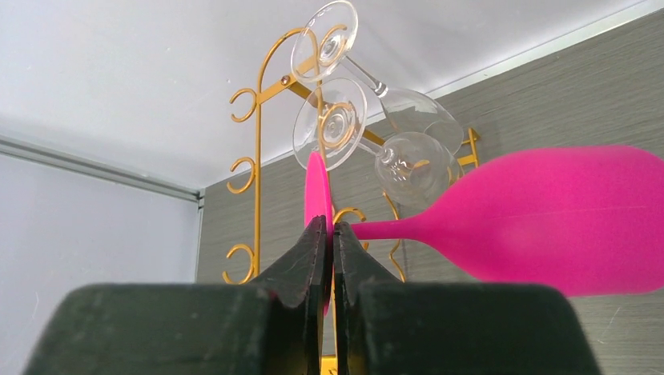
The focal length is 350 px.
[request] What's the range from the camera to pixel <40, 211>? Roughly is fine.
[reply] Pixel <40, 211> sits about 29 inches away.
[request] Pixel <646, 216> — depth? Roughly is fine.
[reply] It's 5 inches away.
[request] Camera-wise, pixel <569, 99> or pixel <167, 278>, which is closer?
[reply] Pixel <569, 99> is in front.
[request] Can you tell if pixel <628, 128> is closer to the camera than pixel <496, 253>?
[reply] No
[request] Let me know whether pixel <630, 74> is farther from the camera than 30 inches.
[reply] No
